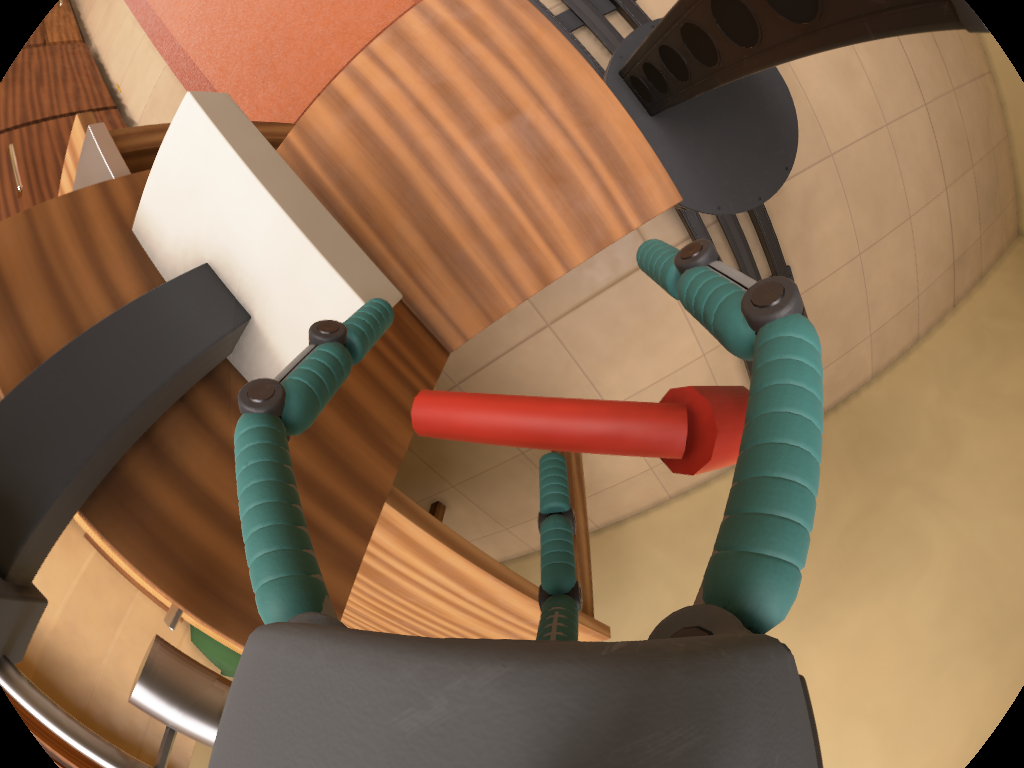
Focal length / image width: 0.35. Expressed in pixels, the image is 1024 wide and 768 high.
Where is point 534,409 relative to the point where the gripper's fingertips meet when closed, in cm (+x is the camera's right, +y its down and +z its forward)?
(-0.1, 2.2, -6.7)

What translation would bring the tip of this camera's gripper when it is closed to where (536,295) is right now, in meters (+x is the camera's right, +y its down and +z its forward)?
(0.061, -0.231, 0.804)

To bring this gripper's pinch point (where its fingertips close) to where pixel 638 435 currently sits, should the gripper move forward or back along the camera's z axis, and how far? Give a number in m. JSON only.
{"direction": "back", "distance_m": 0.077}

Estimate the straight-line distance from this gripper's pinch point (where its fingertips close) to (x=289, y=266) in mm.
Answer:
160

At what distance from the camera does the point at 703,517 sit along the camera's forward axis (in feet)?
3.99

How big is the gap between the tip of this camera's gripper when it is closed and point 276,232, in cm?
17.2

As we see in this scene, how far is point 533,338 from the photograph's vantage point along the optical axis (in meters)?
1.04

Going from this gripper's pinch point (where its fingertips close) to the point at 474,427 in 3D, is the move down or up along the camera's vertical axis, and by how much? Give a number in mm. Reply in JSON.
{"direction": "down", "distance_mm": 27}

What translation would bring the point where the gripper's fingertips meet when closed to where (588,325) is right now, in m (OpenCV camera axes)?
(0.213, -0.154, 0.840)

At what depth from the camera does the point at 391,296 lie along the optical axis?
0.746 feet

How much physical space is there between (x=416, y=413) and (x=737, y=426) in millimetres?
95

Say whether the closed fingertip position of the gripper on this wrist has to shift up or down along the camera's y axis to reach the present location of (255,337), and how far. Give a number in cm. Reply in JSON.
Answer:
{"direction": "up", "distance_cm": 2.0}

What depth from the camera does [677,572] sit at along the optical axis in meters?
1.12

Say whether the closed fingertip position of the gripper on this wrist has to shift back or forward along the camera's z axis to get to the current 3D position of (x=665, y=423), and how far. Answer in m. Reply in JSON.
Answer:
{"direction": "back", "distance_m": 0.079}

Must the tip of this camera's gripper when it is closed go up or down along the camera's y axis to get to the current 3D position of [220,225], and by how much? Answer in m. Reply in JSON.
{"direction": "up", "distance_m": 0.094}

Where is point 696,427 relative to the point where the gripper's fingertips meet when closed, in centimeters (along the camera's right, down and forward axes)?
(4.3, 2.6, -7.9)

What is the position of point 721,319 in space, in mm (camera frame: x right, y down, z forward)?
(50, -15, 74)

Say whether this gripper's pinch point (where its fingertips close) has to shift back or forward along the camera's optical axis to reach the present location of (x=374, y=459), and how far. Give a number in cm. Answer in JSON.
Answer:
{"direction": "forward", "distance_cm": 15.6}
